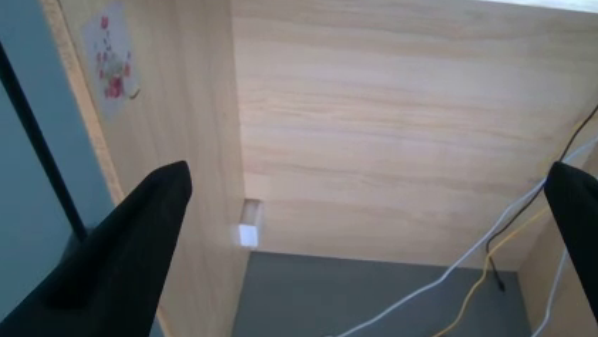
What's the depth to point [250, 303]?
around 122.5 cm
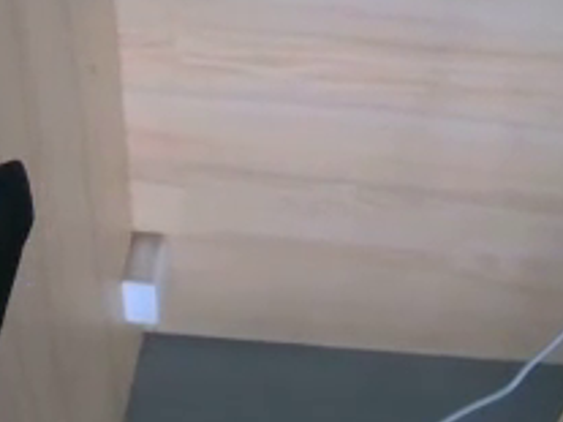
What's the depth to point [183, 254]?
around 120.4 cm
